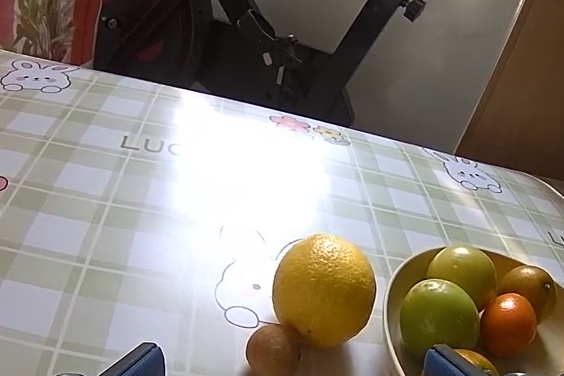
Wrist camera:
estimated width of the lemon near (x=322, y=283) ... 52 millimeters
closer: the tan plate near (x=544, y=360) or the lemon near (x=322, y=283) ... the lemon
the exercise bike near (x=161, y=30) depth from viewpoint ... 1117 millimeters
